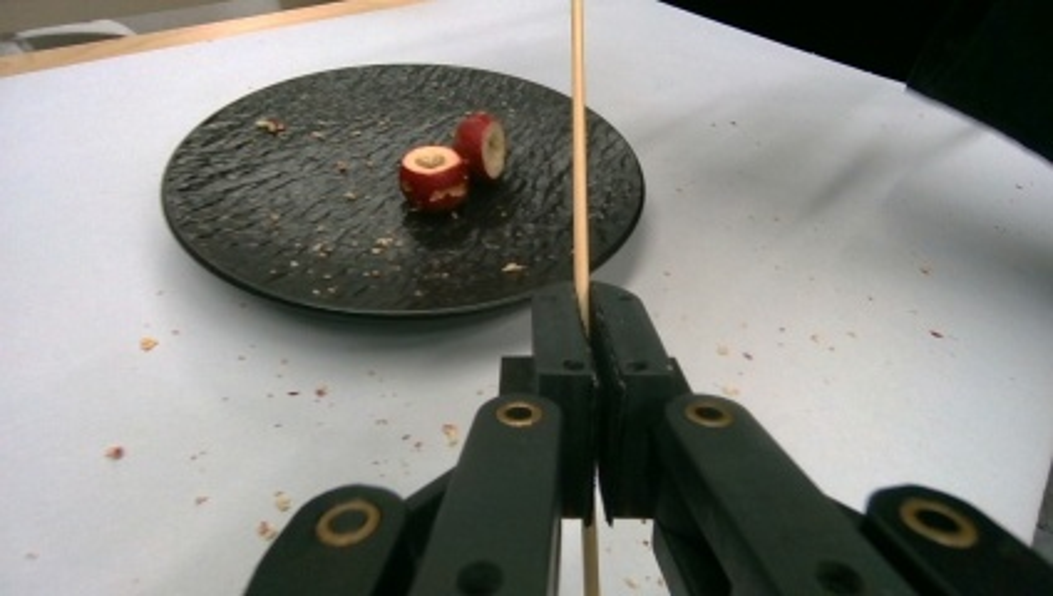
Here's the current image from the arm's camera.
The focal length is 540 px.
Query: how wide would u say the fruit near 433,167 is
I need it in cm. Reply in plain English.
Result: Side to side, the width of the fruit near 433,167 is about 2.9 cm.
